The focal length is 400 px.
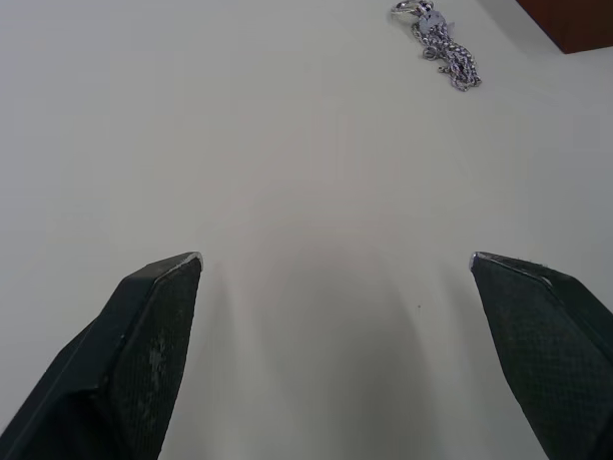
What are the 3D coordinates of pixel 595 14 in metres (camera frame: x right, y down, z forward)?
(0.128, -0.095, 0.172)

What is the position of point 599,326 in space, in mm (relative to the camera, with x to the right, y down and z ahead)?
(47, 15, 62)

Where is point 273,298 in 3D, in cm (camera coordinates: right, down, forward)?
(-1.0, 2.2, 12.6)

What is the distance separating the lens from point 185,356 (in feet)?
0.287

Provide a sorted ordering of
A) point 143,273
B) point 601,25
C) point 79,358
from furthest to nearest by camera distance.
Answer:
point 601,25, point 143,273, point 79,358

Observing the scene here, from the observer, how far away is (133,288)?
0.234 feet

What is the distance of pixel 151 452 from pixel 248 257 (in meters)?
0.071

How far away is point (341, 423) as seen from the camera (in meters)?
0.108

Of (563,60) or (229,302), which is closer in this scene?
(229,302)

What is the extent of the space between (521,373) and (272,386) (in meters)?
0.064

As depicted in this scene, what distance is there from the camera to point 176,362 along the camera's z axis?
0.081 m

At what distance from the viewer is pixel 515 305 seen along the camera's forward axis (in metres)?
0.081

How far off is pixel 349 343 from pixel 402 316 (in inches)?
0.75

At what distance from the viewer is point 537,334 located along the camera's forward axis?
0.241 ft

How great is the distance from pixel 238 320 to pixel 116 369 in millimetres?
65

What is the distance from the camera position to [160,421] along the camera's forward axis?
0.072 m

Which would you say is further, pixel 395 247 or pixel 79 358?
pixel 395 247

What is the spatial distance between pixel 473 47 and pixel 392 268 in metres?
0.130

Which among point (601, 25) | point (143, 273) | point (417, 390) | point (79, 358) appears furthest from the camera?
point (601, 25)

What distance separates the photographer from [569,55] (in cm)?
19.2

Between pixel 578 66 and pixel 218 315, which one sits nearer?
pixel 218 315

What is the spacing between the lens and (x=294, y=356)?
0.117m
